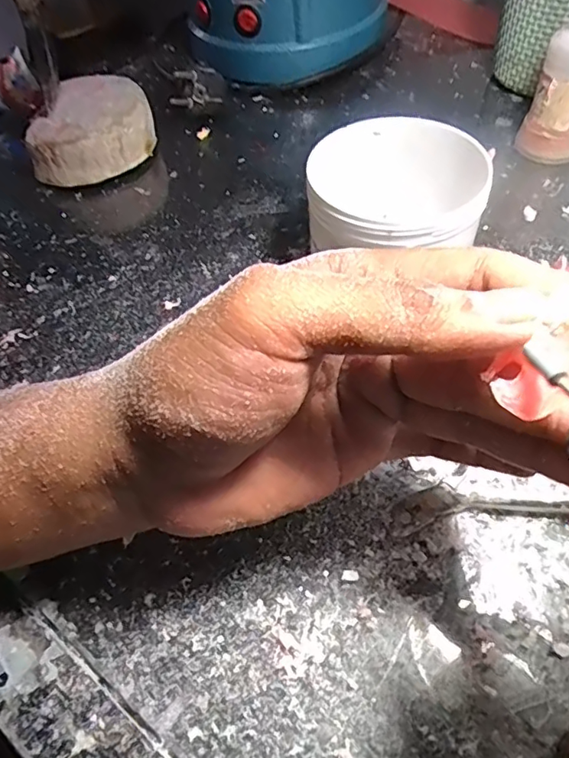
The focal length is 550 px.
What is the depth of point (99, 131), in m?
0.366
